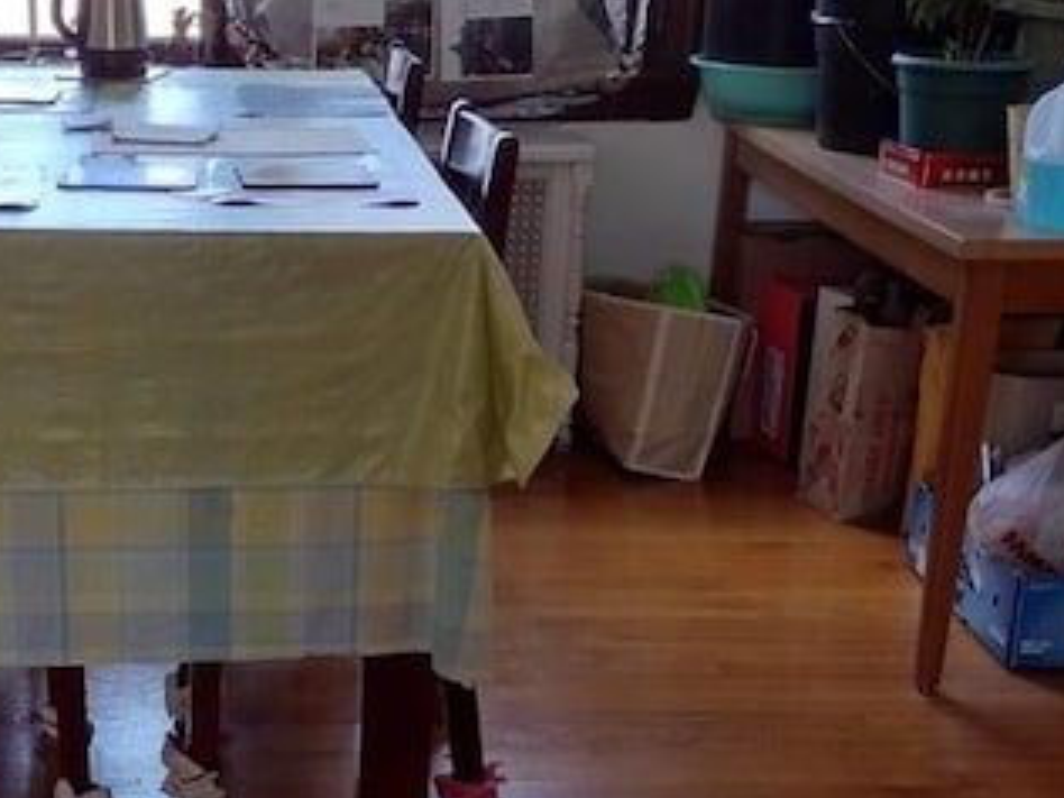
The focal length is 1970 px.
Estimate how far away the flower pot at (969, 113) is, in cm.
338.7
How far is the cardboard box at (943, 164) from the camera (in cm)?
341.0
